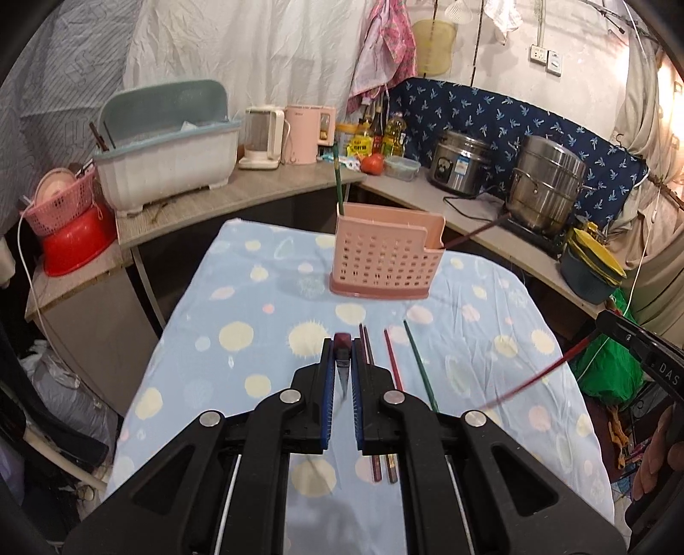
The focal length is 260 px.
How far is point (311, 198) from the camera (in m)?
1.08
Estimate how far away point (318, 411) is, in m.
0.07
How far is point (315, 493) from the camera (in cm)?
20.1
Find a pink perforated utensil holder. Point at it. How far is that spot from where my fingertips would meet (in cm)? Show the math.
Where the fingertips would meet: pixel (342, 345), depth ≈ 13.1 cm
Pink perforated utensil holder: pixel (388, 251), depth ≈ 40.7 cm
Forward = object depth - fingertip depth = 40.7 - 13.1 = 27.6 cm
Right of the fingertips ≈ 7.2 cm
Down from the fingertips ≈ -7.5 cm
Total distance = √(forward² + right² + down²) = √(27.6² + 7.2² + (-7.5)²) = 29.5 cm
